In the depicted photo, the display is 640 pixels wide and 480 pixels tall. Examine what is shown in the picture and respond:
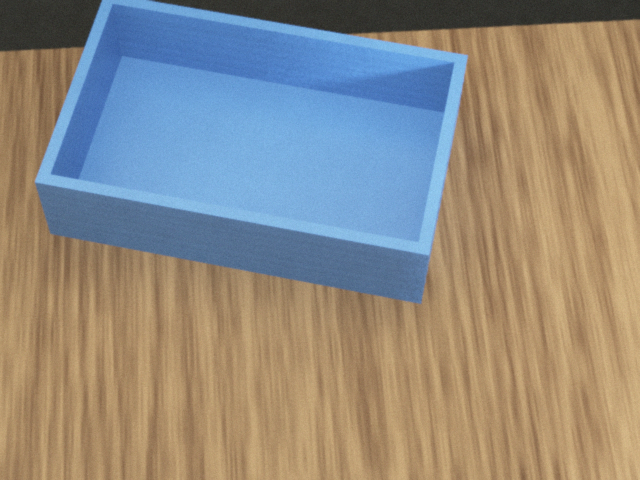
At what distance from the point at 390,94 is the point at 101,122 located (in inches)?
3.83

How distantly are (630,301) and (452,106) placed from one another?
8.3 centimetres

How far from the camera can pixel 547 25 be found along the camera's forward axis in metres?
0.49

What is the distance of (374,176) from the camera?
0.46 m

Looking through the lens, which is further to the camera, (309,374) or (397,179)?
(397,179)

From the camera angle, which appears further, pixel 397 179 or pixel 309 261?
pixel 397 179

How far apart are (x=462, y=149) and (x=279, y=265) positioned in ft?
0.26

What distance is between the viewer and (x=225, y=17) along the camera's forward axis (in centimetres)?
45.5

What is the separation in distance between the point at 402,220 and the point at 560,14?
0.23 metres

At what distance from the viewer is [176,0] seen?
1.995ft

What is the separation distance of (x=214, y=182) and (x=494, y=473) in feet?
0.43

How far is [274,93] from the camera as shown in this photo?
0.47m

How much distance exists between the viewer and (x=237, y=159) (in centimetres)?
46.0

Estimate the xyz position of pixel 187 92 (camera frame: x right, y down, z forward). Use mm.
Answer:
(-45, -50, 474)

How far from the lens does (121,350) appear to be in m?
0.43

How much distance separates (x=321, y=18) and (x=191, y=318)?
23.2 cm

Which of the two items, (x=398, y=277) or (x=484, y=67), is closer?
(x=398, y=277)

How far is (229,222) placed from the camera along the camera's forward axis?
0.42m

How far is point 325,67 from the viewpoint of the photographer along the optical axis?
463 mm

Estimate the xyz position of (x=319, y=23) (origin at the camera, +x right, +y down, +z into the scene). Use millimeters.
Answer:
(0, -97, 629)

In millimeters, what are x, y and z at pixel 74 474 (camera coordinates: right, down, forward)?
(-72, 68, 407)
